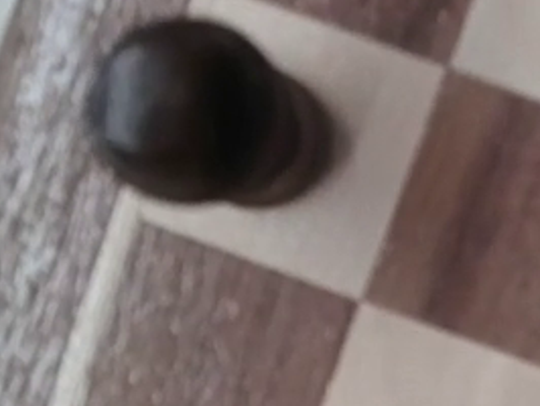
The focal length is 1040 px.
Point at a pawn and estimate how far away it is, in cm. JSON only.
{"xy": [193, 120], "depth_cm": 7.4}
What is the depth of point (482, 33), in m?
0.125
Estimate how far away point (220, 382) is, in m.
0.128
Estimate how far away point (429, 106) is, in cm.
12.6
